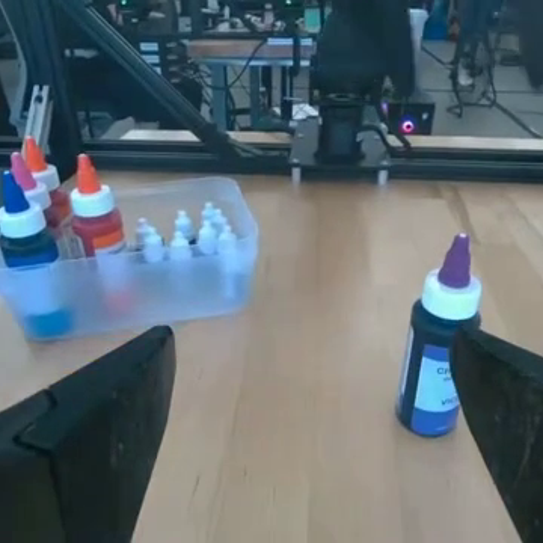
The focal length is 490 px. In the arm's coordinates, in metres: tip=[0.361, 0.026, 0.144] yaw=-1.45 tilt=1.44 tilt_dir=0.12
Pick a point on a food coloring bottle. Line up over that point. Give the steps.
Food coloring bottle: at (436, 355)
Spot straight below the gripper: below the picture
Offset right in the picture ≈ 0.071 m
Offset up in the picture ≈ 0.111 m
Picture right, in the arm's axes = (cos(yaw), sin(yaw)) = (cos(-1.45), sin(-1.45)) = (0.121, -0.993)
Picture up, in the arm's axes = (-sin(yaw), cos(yaw)) = (0.993, 0.121)
Move = offset right × picture right + offset up × picture up = 0.071 × (0.121, -0.993) + 0.111 × (0.993, 0.121) = (0.119, -0.057) m
Target = tip + move = (0.361, 0.026) + (0.119, -0.057) = (0.480, -0.031) m
Length of the move = √(0.119² + (-0.057)²) = 0.132 m
Lined up already (within 0.02 m)? 0.132 ≥ 0.02, so no
